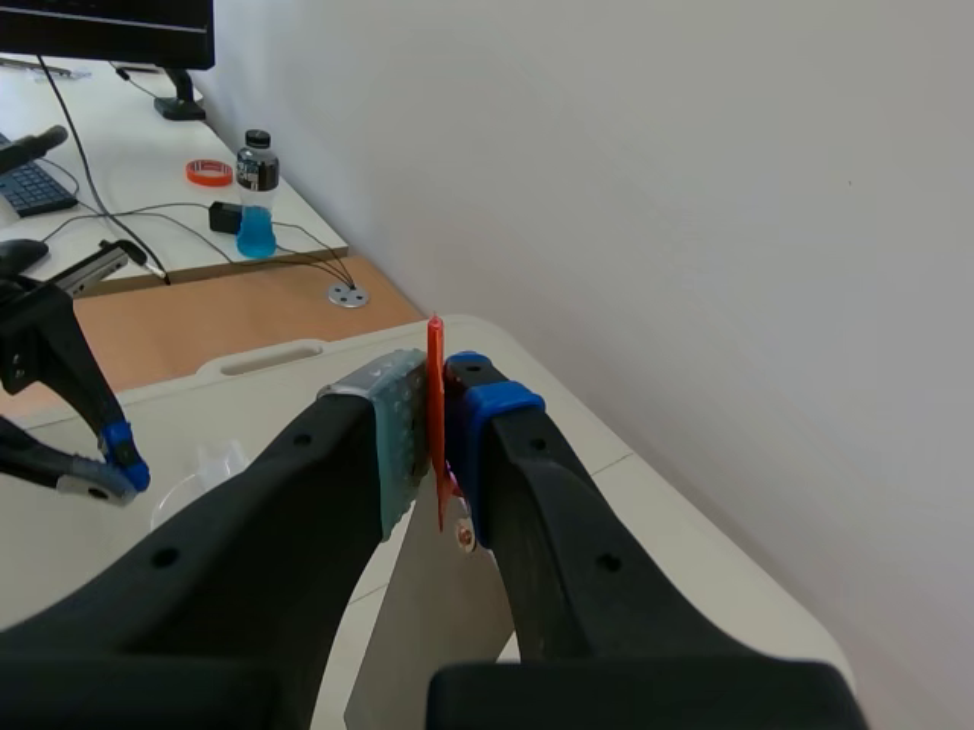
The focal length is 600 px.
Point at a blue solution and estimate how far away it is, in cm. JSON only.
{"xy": [254, 236], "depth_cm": 108.1}
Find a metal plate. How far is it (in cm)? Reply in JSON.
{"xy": [346, 297], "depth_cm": 107.6}
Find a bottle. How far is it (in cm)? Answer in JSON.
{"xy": [259, 168], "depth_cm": 98.5}
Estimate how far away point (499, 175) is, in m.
0.856
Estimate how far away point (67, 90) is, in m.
1.423
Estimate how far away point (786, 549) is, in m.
0.670
